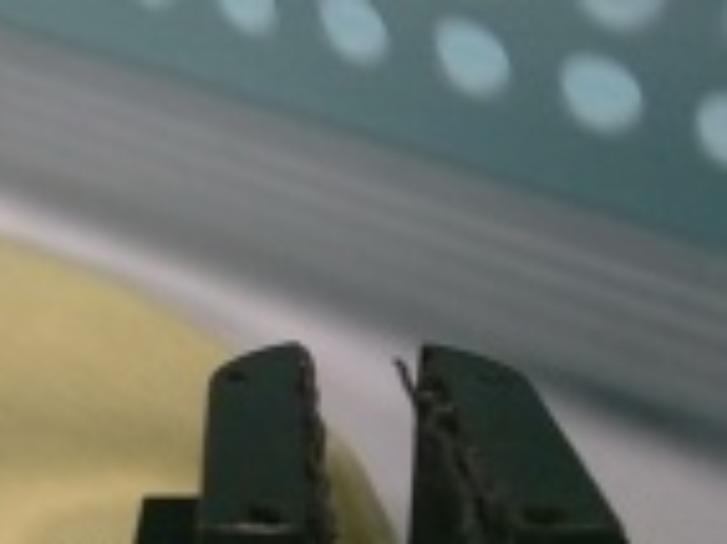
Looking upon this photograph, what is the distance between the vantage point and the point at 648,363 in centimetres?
13.0

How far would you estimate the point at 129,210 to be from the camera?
14.9 centimetres

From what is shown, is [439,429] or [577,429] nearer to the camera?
[439,429]

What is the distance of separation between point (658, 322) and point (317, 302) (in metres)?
0.041

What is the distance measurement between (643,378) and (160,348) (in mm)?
55

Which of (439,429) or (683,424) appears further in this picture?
(683,424)

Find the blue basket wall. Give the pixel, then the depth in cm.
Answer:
(719,7), 10.9 cm

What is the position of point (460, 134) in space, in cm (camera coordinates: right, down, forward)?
(1.2, -1.7, 14.0)

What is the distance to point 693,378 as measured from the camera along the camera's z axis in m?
0.129

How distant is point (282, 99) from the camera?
151 millimetres

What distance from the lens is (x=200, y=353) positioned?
11.8 cm

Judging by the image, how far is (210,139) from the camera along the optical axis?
0.155 metres

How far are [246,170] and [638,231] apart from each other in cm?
5.2

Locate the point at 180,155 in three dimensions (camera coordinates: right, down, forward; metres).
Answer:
(-0.026, -0.016, 0.154)

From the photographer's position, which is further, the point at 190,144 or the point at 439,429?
the point at 190,144

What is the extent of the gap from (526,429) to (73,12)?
0.337ft

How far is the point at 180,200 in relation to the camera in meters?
0.149

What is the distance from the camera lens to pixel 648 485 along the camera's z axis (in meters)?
0.122
